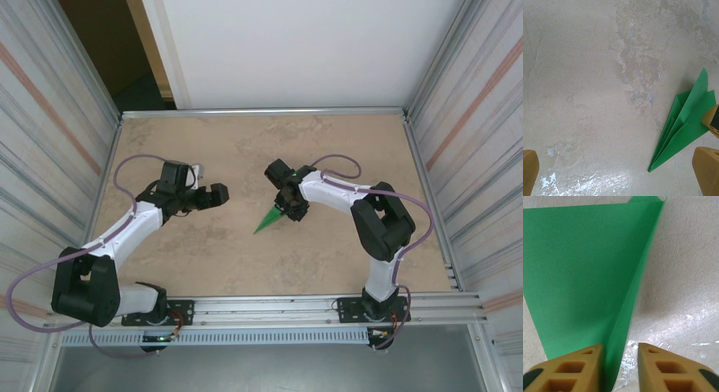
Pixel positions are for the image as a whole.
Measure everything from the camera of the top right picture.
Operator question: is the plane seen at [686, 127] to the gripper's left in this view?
Nope

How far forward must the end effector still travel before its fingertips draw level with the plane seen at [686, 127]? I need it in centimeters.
Along the gripper's pointing direction, the plane seen at [686, 127] lies ahead of the fingertips by 15.1 centimeters.

